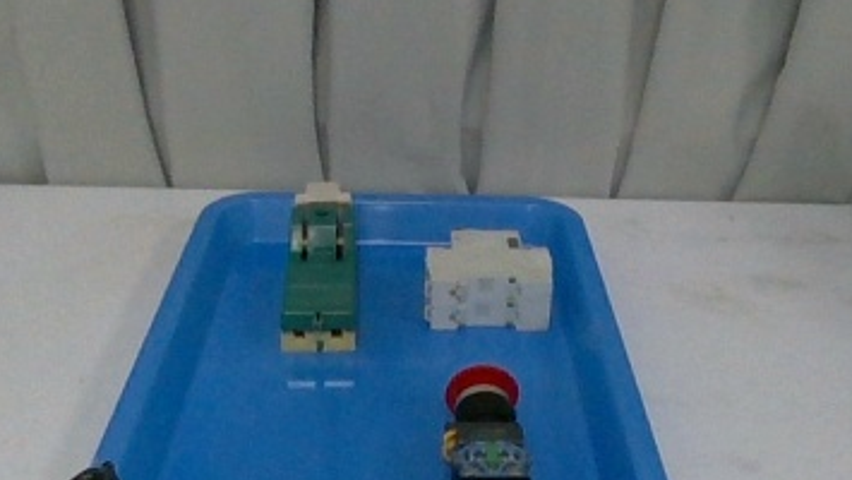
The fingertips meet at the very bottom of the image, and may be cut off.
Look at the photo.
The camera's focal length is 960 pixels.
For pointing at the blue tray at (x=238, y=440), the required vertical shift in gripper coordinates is down.
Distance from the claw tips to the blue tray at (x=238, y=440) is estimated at 41.0 cm.
